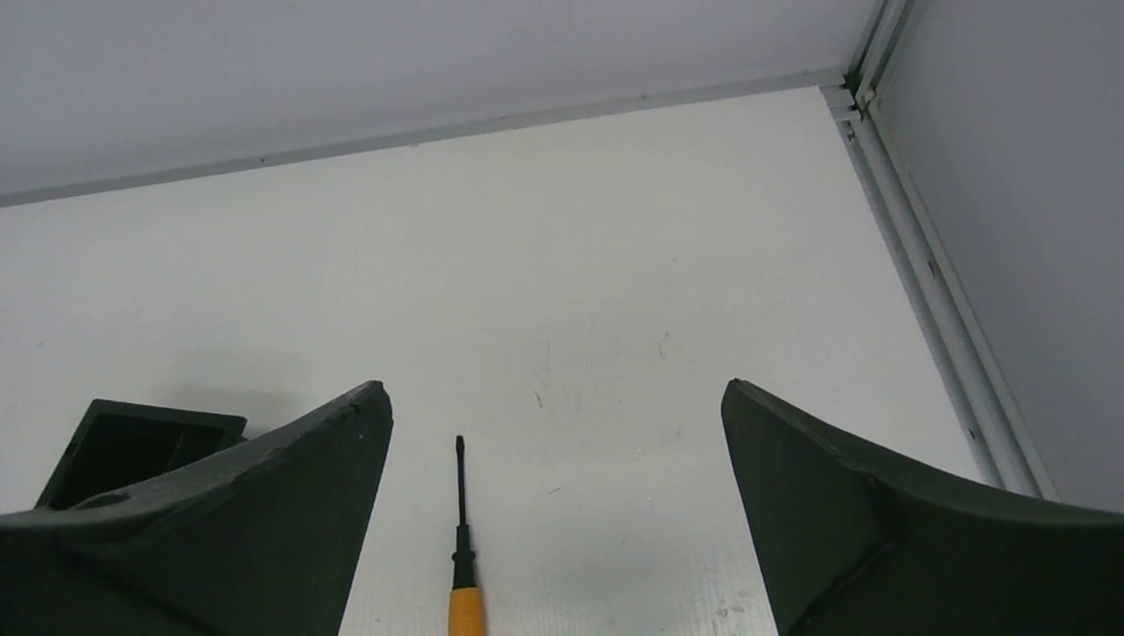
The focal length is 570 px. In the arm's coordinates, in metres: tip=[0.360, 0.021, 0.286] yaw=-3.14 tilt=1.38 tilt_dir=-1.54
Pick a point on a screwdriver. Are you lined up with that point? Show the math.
Screwdriver: at (465, 603)
Going straight down, the gripper lands at: (610, 535)
Offset right in the picture ≈ -0.092 m
Offset up in the picture ≈ -0.042 m
Picture right, in the arm's axes = (cos(yaw), sin(yaw)) = (cos(-3.14), sin(-3.14)) = (-1.000, -0.002)
Picture up, in the arm's axes = (-sin(yaw), cos(yaw)) = (0.002, -1.000)
Move = offset right × picture right + offset up × picture up = -0.092 × (-1.000, -0.002) + (-0.042) × (0.002, -1.000) = (0.092, 0.042) m
Goal = tip + move = (0.360, 0.021) + (0.092, 0.042) = (0.452, 0.063) m
Length of the move = √(0.092² + 0.042²) = 0.101 m
Lined up (within 0.02 m)? 0.101 ≥ 0.02, so no
